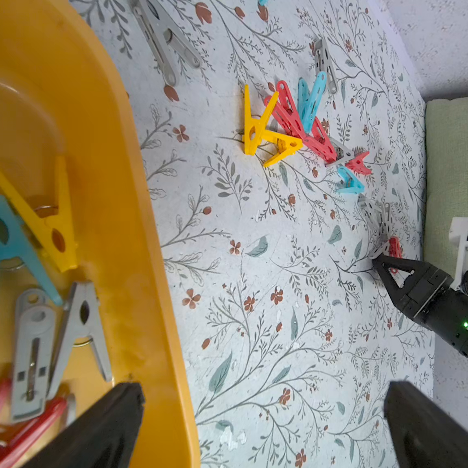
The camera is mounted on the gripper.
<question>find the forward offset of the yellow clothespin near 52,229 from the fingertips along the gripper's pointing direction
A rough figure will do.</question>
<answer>7 cm</answer>
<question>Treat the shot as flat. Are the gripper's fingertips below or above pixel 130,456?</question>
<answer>Above</answer>
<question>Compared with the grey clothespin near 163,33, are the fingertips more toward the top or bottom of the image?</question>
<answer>Bottom</answer>
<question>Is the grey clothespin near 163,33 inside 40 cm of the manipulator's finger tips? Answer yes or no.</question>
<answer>Yes</answer>
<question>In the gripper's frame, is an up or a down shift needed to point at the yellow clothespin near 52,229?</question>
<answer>Up</answer>
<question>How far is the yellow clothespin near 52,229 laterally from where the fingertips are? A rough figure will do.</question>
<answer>Left: 11 cm</answer>
